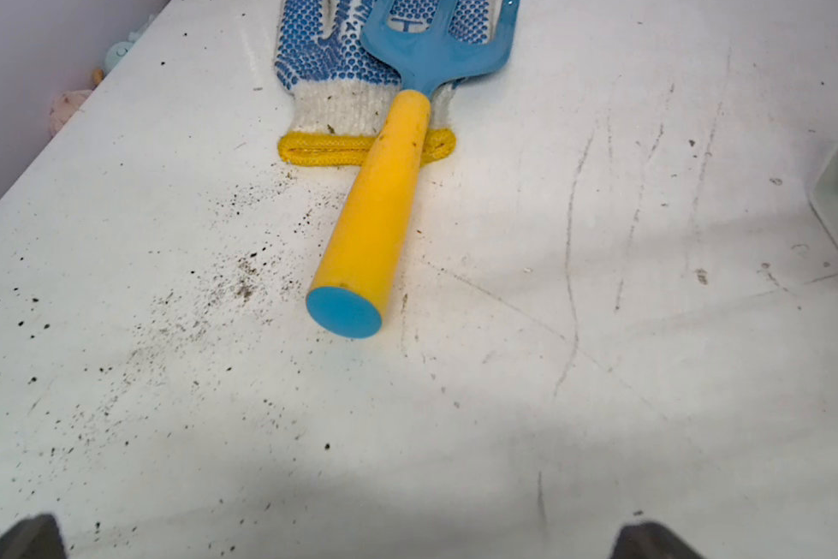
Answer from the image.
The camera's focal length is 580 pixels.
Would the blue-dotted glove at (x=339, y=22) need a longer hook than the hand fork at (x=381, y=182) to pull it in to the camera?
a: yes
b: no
a
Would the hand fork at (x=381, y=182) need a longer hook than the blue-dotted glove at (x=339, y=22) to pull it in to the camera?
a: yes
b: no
b
